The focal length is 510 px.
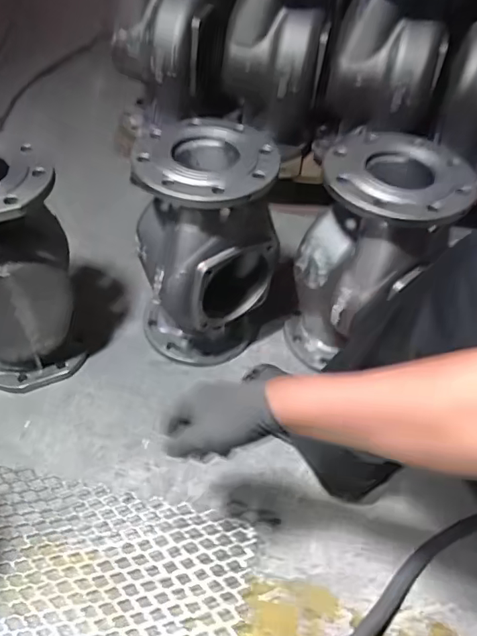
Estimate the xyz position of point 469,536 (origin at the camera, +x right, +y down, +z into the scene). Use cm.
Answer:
(33.6, 32.3, 76.0)

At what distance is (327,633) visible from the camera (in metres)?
0.670

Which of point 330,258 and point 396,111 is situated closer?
point 330,258

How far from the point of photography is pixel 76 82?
179.9 cm

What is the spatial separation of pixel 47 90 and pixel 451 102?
49.65 inches

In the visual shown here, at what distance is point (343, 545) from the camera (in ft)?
2.490

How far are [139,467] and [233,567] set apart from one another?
22.2 cm

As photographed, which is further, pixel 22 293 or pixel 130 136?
pixel 130 136

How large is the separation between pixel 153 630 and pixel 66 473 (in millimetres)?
271

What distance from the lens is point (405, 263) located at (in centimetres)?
76.2

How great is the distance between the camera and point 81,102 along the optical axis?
5.950 ft

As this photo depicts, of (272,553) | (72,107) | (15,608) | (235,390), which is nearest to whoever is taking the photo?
(235,390)

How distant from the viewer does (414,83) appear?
3.557ft

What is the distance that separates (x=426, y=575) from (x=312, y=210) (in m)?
0.845

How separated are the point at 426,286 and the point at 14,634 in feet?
2.172

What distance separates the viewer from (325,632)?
0.671 metres

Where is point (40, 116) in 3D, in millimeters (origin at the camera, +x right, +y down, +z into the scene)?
(-668, -669, 1726)

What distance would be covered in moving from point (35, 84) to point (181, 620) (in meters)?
1.654

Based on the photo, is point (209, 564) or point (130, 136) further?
point (130, 136)

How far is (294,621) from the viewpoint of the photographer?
676 mm

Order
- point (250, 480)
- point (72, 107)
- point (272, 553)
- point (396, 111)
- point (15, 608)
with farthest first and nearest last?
point (72, 107) > point (396, 111) > point (250, 480) > point (272, 553) > point (15, 608)

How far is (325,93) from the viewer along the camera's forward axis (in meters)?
1.184

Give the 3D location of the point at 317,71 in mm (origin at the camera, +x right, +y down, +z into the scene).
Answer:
(162, -518, 1145)
